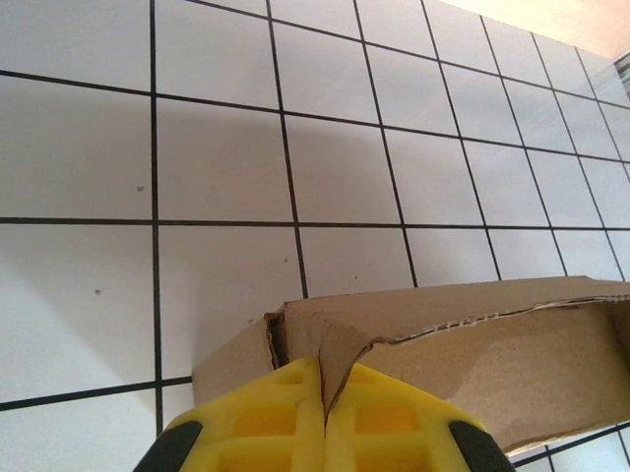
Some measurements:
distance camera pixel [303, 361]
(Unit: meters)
I'd say 0.089 meters.
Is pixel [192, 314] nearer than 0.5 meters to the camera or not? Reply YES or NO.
YES
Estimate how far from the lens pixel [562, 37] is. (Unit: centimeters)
Maybe 56.8 centimeters.
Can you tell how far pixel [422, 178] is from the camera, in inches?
14.4 inches from the camera.
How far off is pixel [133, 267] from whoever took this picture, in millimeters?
Looks like 240 millimeters.
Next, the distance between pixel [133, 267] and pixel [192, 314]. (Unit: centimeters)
It's about 4.6 centimeters.
